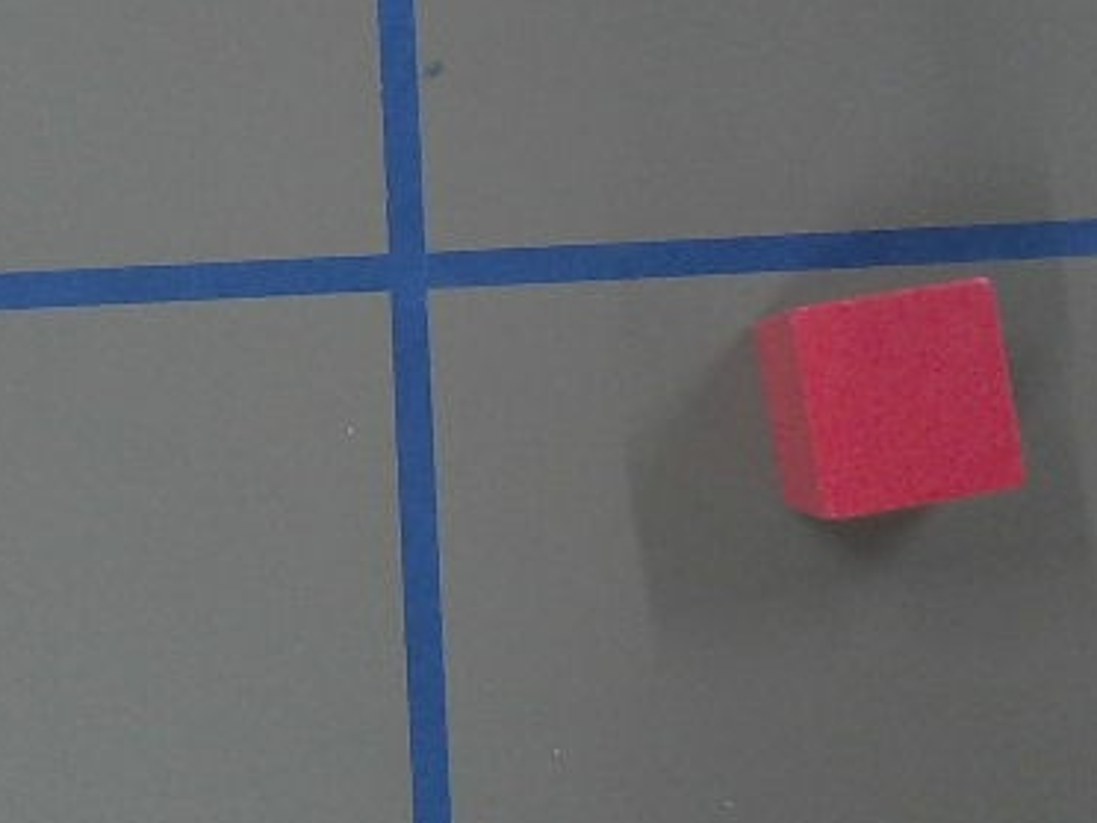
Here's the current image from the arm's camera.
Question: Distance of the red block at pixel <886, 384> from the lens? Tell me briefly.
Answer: Roughly 12.8 inches.

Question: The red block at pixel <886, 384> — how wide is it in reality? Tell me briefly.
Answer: Around 2.3 inches across.

